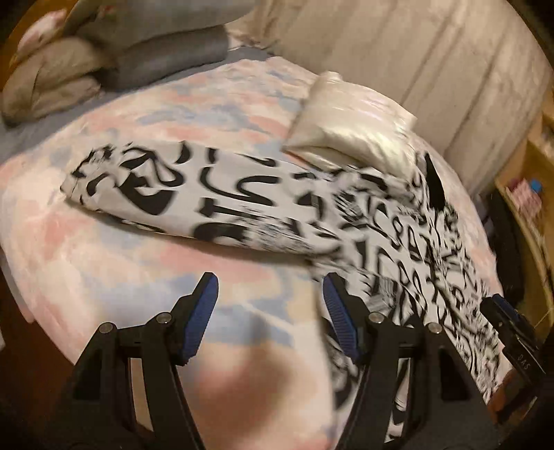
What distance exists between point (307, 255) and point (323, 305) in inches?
2.58

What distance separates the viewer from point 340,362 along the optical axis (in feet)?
0.609

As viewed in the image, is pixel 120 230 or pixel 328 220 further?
pixel 328 220

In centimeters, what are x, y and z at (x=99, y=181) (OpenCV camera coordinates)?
(-20.4, -4.5, 18.7)

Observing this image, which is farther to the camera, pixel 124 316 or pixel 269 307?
pixel 269 307

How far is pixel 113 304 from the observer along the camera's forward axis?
0.488 ft

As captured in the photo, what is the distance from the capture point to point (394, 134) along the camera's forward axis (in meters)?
0.395

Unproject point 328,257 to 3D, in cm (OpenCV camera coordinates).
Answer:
(6.9, 4.7, 26.3)

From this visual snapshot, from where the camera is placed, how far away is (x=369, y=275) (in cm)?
28.6

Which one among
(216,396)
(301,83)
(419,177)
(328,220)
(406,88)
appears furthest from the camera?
(406,88)

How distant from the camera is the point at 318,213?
330mm

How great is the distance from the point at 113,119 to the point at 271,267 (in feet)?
1.456

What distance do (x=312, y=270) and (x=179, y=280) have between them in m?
0.158

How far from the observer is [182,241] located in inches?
8.64

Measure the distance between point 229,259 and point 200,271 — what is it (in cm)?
3.6

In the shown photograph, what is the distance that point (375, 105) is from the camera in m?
0.453

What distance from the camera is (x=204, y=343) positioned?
0.159 m

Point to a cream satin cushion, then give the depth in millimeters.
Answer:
(353, 128), 372 millimeters

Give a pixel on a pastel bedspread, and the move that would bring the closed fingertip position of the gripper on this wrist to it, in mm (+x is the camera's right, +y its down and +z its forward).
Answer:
[104,249], offset (-182, -2, 45)
